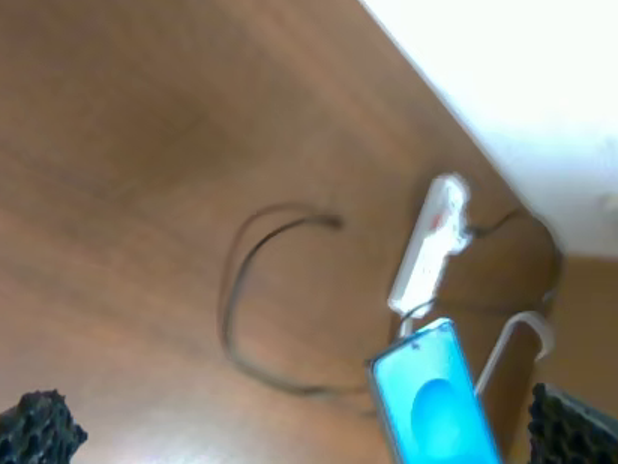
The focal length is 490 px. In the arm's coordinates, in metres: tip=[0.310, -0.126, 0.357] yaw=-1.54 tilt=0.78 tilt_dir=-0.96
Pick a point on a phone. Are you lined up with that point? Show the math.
Phone: at (429, 409)
Where the gripper would land if it went straight down: (4, 265)
Offset right in the picture ≈ 0.158 m
Offset up in the picture ≈ -0.064 m
Picture right, in the arm's axes = (cos(yaw), sin(yaw)) = (cos(-1.54), sin(-1.54)) = (0.031, -1.000)
Picture up, in the arm's axes = (-sin(yaw), cos(yaw)) = (1.000, 0.031)
Move = offset right × picture right + offset up × picture up = 0.158 × (0.031, -1.000) + (-0.064) × (1.000, 0.031) = (-0.059, -0.160) m
Goal = tip + move = (0.310, -0.126) + (-0.059, -0.160) = (0.251, -0.286) m
Length of the move = √((-0.059)² + (-0.160)²) = 0.171 m
Lined up (within 0.02 m)? 0.171 ≥ 0.02, so no
